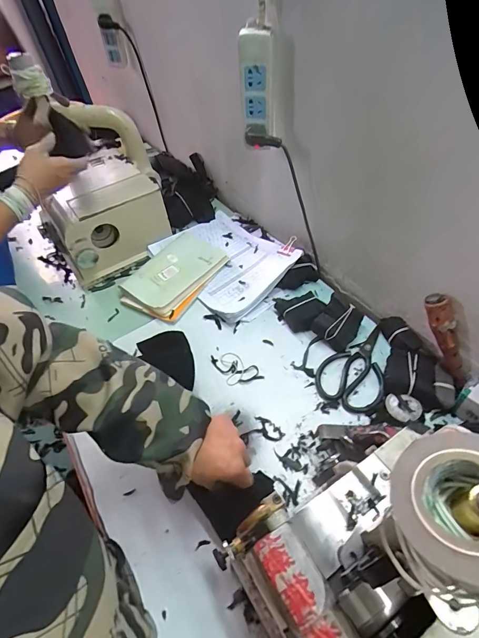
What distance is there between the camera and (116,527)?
47.2 centimetres

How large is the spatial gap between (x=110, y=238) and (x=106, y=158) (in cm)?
25.2

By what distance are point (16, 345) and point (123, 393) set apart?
10.9 centimetres

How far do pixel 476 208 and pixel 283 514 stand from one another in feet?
1.818

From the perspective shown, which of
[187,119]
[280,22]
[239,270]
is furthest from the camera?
[187,119]

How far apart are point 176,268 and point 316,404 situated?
406 mm

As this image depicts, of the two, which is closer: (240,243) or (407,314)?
(407,314)

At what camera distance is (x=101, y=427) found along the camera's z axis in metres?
0.339

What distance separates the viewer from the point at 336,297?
0.637 m

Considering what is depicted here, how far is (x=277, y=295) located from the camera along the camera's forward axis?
71.0cm

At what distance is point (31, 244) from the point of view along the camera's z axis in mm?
933

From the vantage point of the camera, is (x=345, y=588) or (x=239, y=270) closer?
(x=345, y=588)

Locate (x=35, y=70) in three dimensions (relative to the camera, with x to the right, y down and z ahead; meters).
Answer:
(-0.447, -0.545, 0.775)

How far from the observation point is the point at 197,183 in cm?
100.5

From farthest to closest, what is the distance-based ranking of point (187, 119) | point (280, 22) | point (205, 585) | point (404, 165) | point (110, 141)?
1. point (187, 119)
2. point (110, 141)
3. point (404, 165)
4. point (280, 22)
5. point (205, 585)

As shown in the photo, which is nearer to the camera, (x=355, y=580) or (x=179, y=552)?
(x=355, y=580)

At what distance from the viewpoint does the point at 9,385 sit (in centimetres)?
28.1

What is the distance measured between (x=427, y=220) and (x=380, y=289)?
0.446 feet

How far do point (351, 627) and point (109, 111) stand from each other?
960mm

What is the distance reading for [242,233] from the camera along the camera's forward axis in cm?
85.0

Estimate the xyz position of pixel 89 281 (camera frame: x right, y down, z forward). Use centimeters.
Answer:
(-33.2, -8.3, 78.1)

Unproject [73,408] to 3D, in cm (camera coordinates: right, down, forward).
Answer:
(-16.1, 8.7, 34.4)

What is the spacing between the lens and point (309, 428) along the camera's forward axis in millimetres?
533
